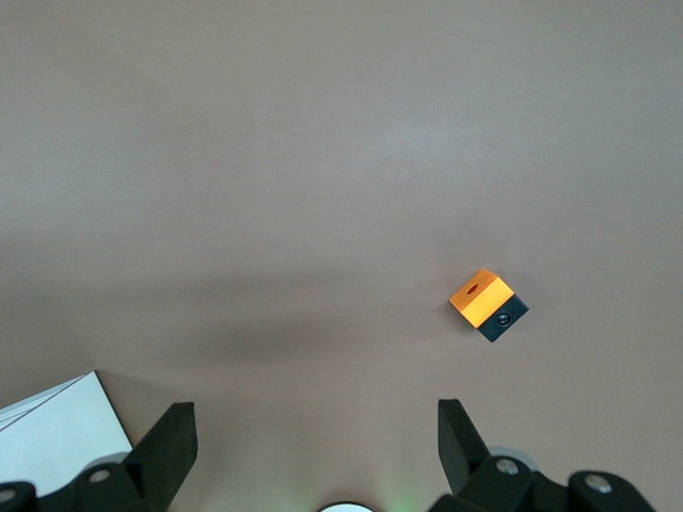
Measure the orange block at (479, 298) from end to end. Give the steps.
True span ≈ 7.0 cm
Edges: (463, 314), (500, 278)
Apparent span = √((500 - 463)² + (314 - 278)²) = 52 px
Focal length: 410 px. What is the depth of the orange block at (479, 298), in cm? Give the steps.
Depth = focal length × true span / apparent span = 410 × 7.0 / 52 = 55.2 cm
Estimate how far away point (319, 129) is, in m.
0.610
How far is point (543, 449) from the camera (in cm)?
67.6
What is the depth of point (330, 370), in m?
0.668
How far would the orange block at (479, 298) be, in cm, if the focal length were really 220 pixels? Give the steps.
Depth = focal length × true span / apparent span = 220 × 7.0 / 52 = 29.6 cm
